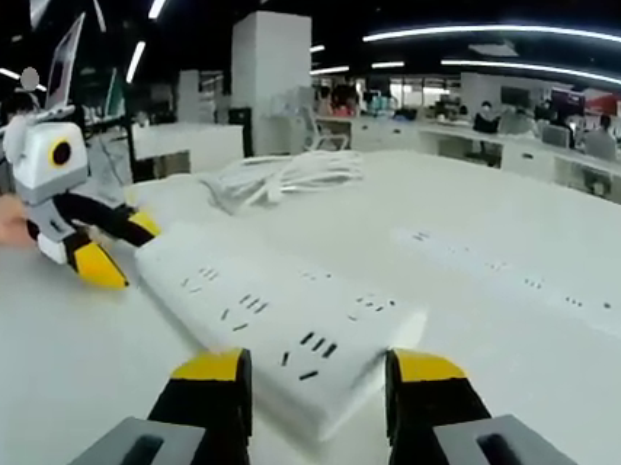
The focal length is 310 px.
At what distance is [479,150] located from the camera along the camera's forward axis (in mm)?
2613

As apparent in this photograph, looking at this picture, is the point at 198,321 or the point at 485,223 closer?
the point at 198,321

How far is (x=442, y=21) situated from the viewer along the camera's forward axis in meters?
3.547

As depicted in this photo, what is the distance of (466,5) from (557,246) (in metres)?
4.546

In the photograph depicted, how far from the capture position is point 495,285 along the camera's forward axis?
0.690ft

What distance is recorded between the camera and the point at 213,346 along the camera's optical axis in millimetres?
148

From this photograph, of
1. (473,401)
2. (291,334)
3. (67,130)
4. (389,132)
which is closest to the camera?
(473,401)

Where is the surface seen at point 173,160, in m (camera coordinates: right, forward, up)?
(-0.934, 1.915, 0.483)

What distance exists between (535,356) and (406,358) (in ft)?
0.369

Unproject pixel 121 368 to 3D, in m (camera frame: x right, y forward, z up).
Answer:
(-0.108, 0.139, -0.078)

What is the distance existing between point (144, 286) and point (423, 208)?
337mm

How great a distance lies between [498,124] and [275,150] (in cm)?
305.9

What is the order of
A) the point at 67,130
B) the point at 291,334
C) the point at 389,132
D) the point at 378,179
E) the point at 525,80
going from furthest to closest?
the point at 525,80 > the point at 389,132 > the point at 378,179 > the point at 67,130 > the point at 291,334

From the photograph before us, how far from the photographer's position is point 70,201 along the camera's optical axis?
23.8 cm

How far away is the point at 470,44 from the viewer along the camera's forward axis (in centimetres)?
389.5

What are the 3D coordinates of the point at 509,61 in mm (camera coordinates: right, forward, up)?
(3243, 3670, 2764)

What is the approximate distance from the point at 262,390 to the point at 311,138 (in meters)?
3.214

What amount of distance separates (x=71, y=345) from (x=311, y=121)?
323.5cm

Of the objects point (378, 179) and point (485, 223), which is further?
point (378, 179)

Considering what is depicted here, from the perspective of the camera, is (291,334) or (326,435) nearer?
(326,435)

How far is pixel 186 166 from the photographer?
6.293 feet

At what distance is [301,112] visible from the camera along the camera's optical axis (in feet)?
11.418

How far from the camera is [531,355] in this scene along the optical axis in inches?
5.41
